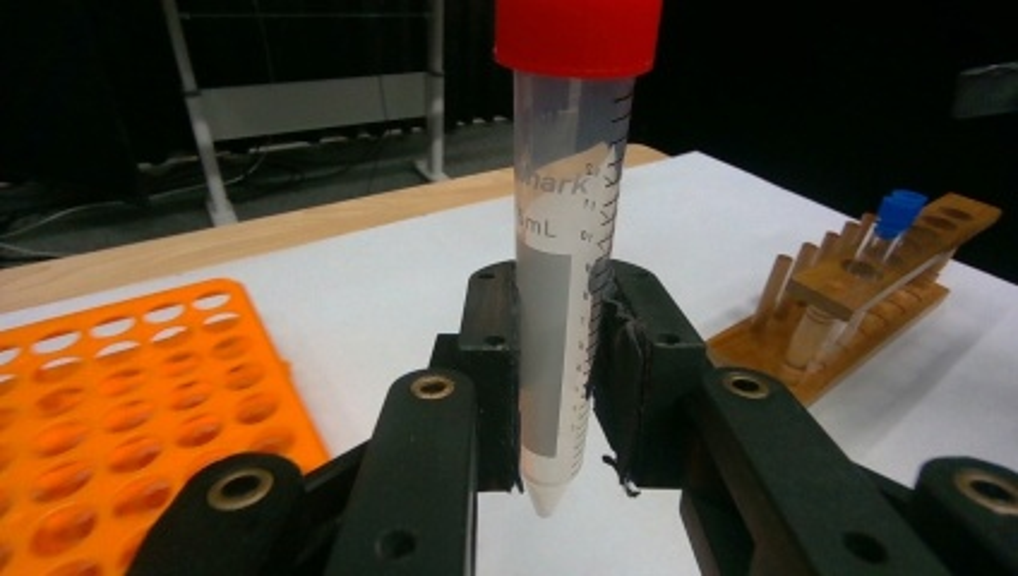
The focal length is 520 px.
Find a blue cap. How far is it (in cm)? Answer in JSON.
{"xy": [903, 202], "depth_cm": 27.2}
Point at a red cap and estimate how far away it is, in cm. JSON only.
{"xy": [577, 39], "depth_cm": 5.7}
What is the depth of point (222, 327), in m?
0.269
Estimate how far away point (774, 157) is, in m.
1.115
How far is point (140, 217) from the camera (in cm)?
163.5
